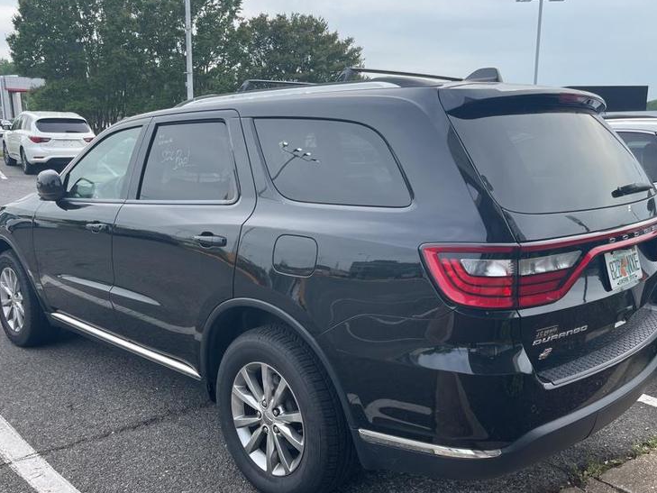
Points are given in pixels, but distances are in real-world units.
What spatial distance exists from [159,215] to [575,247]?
207cm

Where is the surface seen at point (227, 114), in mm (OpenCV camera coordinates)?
(-492, -646, 3359)

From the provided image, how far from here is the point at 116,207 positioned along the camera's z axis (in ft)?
12.8

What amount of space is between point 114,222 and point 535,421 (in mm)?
2536

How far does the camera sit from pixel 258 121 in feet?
10.5

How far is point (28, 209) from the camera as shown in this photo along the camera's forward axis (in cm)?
476

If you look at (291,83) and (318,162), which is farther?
(291,83)

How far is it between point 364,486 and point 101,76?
33.7 m

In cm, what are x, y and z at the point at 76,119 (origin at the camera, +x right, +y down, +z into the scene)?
(-696, -351, 1909)

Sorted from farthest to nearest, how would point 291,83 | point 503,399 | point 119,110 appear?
1. point 119,110
2. point 291,83
3. point 503,399

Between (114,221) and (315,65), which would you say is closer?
(114,221)

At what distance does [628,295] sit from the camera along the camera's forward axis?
2791 millimetres

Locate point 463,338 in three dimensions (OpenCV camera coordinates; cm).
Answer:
(46, 31, 229)

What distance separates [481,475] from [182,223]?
1834 millimetres

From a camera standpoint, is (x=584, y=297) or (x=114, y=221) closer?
(x=584, y=297)

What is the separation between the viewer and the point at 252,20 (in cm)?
3972

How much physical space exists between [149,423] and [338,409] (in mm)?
1564

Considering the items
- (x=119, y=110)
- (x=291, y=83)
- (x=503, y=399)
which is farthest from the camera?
(x=119, y=110)

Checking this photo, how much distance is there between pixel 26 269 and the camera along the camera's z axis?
4.80 metres

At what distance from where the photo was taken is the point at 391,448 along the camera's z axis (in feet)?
8.20

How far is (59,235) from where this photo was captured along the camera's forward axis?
14.4 feet

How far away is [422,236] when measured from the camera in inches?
93.9

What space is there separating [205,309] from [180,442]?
0.84 metres
